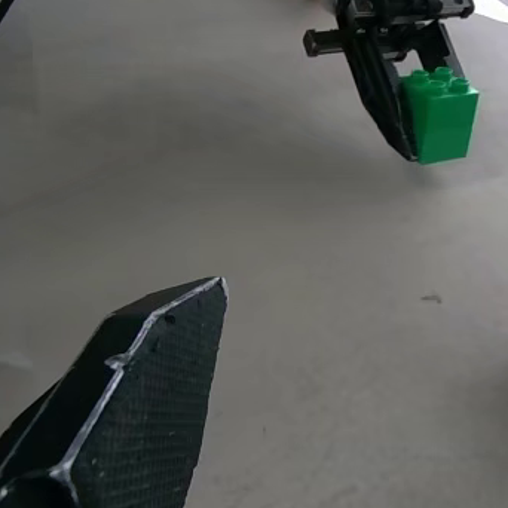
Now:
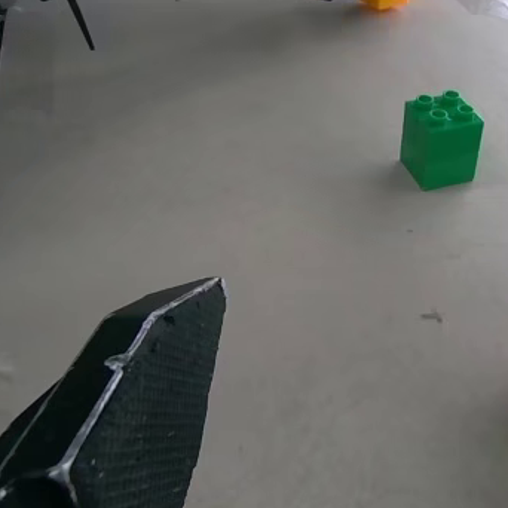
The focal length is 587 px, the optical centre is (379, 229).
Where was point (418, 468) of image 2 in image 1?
[432, 438]
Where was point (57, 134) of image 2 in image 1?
[46, 132]
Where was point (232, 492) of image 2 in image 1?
[260, 469]
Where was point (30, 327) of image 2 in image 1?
[44, 322]
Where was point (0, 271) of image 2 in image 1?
[6, 268]
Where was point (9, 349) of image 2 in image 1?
[26, 345]
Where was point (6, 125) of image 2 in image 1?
out of view
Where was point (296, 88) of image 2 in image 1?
[281, 82]
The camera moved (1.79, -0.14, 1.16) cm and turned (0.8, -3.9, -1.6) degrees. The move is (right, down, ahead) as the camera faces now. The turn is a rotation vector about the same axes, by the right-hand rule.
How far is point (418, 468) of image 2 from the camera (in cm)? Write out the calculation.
Same point in image 1: (432, 438)
Lens distortion: small
Without the rotation = (432, 438) rotated by (-0.8, 3.9, 1.6) degrees = (467, 451)
Disparity in x = 467 - 418 = 49 px
Pixels from centre = 467 - 379 = 88 px
Depth = (focal length × move right - pixels from centre × move ahead) / disparity = (587 × 1.79 - 88 × 1.16) / 49 = (1050.73 - 102.08) / 49 = 948.65 / 49 = 19.4 cm
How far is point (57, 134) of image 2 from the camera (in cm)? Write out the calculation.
Same point in image 1: (46, 132)
Lens distortion: small
Without the rotation = (46, 132) rotated by (-0.8, 3.9, 1.6) degrees = (100, 135)
Disparity in x = 100 - 57 = 43 px
Pixels from centre = 100 - 379 = -279 px
Depth = (focal length × move right - pixels from centre × move ahead) / disparity = (587 × 1.79 - (-279) × 1.16) / 43 = (1050.73 - (-323.64)) / 43 = 1374.37 / 43 = 32.0 cm
